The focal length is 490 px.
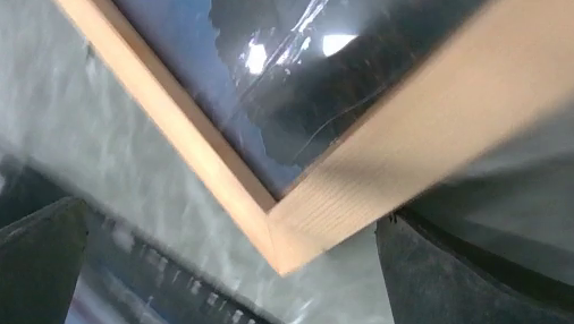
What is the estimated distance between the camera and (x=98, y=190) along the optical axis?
1.183 ft

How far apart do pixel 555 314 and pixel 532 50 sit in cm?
4.6

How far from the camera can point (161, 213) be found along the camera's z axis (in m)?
0.287

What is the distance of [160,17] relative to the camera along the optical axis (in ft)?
0.622

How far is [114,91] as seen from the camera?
264mm

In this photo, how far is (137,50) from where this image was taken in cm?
19.6

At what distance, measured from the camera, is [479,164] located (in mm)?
124

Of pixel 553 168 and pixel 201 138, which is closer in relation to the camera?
pixel 553 168

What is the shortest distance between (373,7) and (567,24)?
0.049 meters

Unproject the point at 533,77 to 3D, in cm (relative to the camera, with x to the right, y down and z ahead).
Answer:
(4.4, -1.5, 9.1)

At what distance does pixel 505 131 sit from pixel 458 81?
0.013m

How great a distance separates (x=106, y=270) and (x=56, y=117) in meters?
0.144

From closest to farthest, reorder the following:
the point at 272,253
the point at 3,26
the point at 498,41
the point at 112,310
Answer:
the point at 498,41 < the point at 272,253 < the point at 3,26 < the point at 112,310

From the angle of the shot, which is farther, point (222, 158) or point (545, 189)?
point (222, 158)

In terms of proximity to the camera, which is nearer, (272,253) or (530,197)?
(530,197)

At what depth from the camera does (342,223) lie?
0.480 feet

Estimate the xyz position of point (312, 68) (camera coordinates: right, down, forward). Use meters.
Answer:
(0.007, -0.028, 0.146)

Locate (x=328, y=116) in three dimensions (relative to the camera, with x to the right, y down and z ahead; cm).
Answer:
(1.2, -1.4, 14.8)

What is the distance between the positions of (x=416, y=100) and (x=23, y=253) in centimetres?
9.2

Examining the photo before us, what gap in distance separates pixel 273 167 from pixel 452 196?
0.064m

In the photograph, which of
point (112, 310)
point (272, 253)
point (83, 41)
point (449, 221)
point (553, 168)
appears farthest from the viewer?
point (112, 310)

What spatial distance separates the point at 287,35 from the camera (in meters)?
0.148

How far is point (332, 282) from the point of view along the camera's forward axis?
0.622ft
